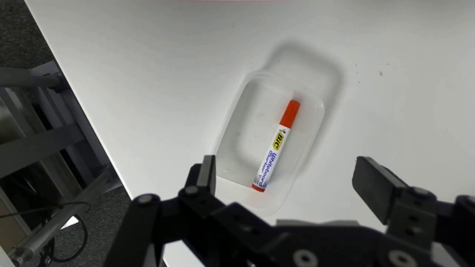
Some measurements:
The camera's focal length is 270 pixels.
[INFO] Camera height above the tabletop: 354 mm
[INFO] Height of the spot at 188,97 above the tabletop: 0 mm
